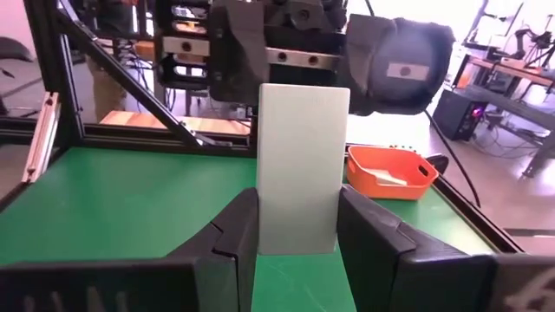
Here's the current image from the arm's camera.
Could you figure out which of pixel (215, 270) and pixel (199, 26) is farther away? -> pixel (199, 26)
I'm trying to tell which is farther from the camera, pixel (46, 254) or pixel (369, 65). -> pixel (46, 254)
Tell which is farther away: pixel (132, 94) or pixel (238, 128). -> pixel (238, 128)
